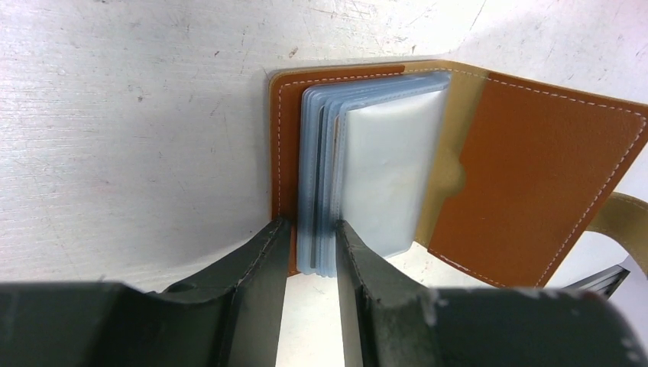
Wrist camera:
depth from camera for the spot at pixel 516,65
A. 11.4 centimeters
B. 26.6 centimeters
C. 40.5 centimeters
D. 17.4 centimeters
D
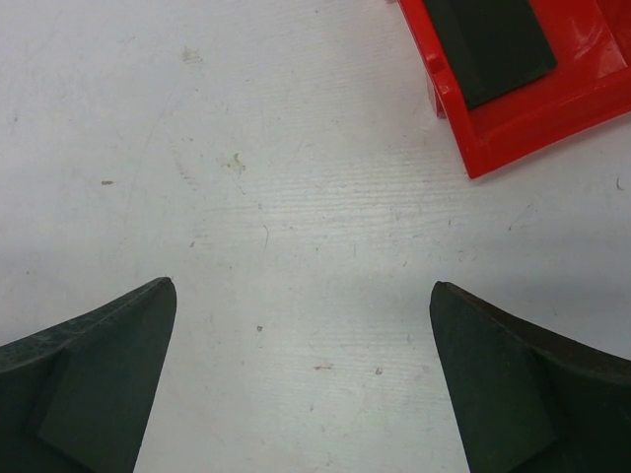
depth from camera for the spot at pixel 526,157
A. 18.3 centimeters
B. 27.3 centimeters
B
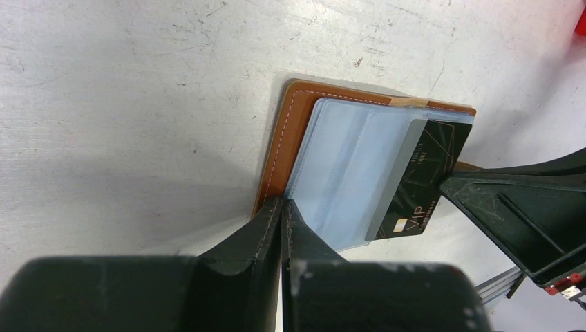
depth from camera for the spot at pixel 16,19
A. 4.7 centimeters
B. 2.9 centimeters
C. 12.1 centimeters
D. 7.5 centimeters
D
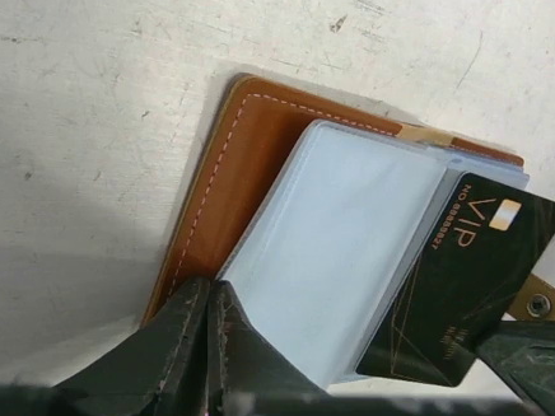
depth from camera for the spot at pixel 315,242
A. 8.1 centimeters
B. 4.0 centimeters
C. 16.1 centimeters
C
